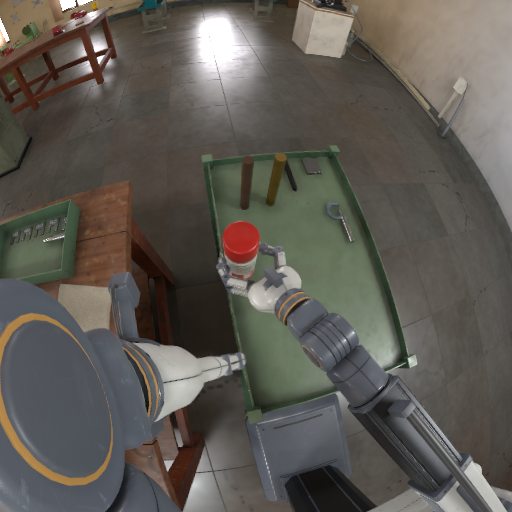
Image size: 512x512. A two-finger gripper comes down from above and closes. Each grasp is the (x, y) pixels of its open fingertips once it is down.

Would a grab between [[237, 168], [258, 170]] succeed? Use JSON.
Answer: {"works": true}

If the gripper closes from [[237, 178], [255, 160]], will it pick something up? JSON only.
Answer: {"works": true}

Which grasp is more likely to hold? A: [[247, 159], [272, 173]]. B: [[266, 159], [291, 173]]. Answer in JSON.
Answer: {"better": "B", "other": "slips"}

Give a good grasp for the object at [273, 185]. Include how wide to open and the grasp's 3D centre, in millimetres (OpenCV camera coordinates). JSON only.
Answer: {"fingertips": [[268, 164], [288, 168]], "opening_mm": 45, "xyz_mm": [49, -196, 517]}

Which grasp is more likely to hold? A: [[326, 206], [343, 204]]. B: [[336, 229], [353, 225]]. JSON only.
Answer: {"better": "B", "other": "finger_hits_object"}

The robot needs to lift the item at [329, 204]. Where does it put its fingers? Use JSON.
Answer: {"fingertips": [[330, 223], [348, 221]]}

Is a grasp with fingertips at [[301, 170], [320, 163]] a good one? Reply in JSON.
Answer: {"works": true}

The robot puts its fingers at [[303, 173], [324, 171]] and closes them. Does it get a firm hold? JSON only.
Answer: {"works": true}

